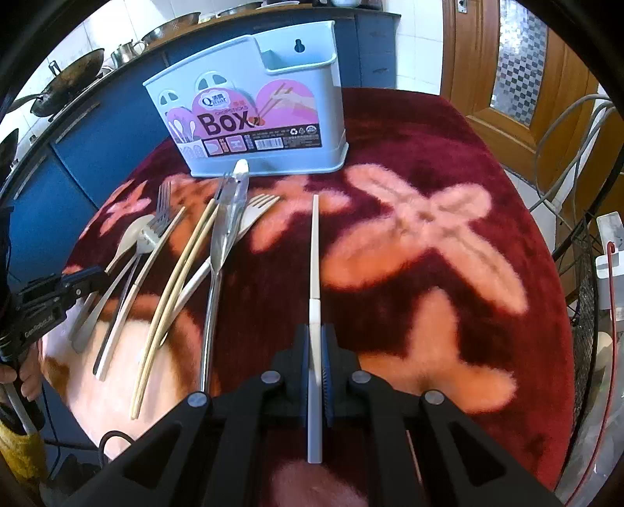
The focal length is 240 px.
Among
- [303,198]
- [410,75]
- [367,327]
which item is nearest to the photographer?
[367,327]

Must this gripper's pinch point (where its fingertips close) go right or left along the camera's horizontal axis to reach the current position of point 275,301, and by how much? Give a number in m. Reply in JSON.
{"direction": "left", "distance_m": 0.023}

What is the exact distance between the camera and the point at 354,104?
302 millimetres

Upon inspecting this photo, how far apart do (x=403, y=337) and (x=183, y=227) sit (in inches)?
7.68

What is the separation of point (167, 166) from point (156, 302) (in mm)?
244

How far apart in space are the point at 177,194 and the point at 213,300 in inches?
6.50

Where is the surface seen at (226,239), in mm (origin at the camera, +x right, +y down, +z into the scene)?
(-61, -22, 162)

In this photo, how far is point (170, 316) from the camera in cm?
14.0

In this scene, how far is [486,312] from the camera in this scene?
0.371 feet

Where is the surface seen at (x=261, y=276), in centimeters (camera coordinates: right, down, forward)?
(-3.3, 0.3, 15.1)

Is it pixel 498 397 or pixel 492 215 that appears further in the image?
pixel 492 215

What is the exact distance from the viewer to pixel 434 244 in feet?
0.478

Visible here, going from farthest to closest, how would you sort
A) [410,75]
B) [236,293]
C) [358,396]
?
[410,75]
[236,293]
[358,396]

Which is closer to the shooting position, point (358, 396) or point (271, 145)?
point (358, 396)

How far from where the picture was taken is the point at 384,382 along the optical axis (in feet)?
0.230

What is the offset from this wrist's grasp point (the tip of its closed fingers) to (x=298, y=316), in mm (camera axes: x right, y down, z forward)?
(-9, -11, 3)

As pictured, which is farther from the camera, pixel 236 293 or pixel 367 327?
pixel 236 293

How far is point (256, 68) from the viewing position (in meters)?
0.129

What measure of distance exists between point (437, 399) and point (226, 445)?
2.46 inches

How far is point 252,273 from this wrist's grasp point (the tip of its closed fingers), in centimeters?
5.8

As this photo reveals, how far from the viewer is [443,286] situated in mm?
127

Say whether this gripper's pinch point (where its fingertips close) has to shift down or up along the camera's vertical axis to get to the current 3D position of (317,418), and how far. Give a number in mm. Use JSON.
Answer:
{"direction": "down", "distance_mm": 31}

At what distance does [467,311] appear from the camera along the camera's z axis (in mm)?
116

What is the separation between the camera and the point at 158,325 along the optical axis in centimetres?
13.4

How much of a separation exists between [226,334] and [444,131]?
33.3 cm

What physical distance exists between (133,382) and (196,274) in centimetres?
9.5

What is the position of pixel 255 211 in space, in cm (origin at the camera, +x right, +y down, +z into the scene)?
(-4.4, -4.5, 17.6)
